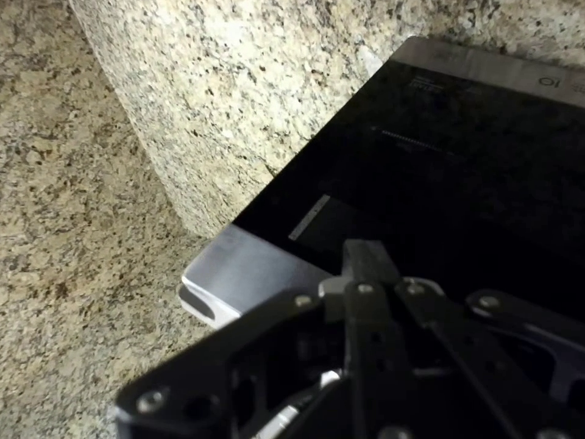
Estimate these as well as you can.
From where the picture was taken, the spot at (98, 43) is about 61.5 cm away.
Of the spot at (227, 32) and the spot at (167, 291), nearest the camera position is the spot at (227, 32).
The spot at (2, 399) sits 66.9 cm from the camera.
From the camera, the spot at (298, 64) is more distant than the spot at (546, 35) by 14.4 cm.
Judging by eye, the spot at (453, 359) is 9.4 cm from the camera.
The vector from the spot at (546, 35) to the spot at (2, 399) has a length of 81.4 cm.
As the crow flies, the spot at (167, 291) to the spot at (298, 64) is 49.6 cm.
